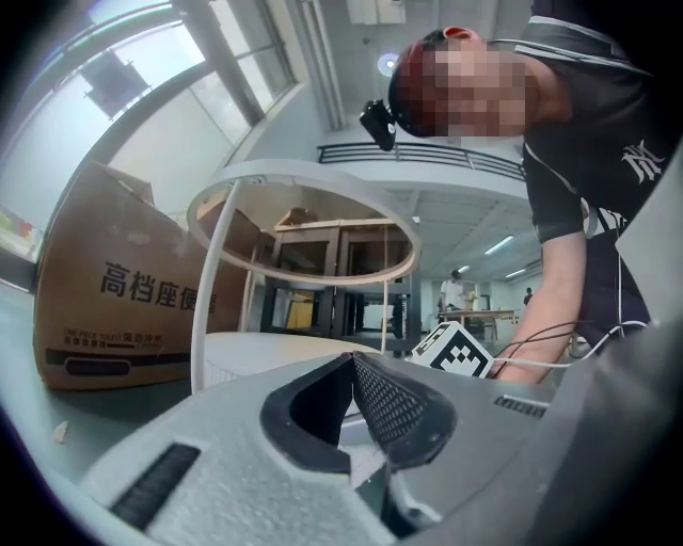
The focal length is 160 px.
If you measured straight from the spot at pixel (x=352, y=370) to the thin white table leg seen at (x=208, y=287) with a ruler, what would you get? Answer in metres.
0.153 m
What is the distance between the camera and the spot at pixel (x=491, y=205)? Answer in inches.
102.2 in
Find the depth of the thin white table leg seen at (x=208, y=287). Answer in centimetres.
13.1 cm
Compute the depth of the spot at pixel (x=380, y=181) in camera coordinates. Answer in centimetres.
246.4 cm
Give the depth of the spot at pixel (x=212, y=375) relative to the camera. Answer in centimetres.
17.2 cm
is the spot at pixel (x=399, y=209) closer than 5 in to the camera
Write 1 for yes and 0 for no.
0
